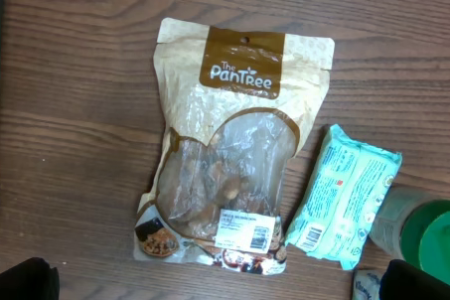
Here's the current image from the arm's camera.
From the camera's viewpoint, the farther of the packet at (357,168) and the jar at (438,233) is the packet.
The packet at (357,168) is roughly 70 millimeters across.
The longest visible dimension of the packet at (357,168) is 116 millimeters.
